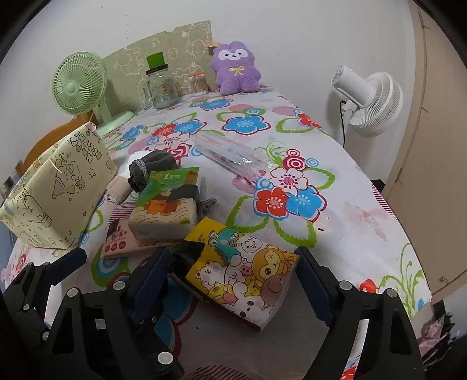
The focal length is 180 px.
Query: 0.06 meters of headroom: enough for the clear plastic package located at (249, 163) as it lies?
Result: Yes
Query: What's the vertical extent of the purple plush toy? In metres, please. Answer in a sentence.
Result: It's 0.15 meters tall.
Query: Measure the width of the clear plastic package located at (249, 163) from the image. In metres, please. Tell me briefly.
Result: 0.03 meters, roughly.
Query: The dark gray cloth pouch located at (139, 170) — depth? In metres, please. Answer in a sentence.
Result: It's about 0.17 meters away.
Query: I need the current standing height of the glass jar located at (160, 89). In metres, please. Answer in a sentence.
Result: It's 0.12 meters tall.
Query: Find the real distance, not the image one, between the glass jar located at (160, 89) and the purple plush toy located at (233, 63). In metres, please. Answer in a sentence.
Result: I'd say 0.23 meters.
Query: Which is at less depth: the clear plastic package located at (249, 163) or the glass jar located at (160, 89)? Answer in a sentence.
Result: The clear plastic package is closer.
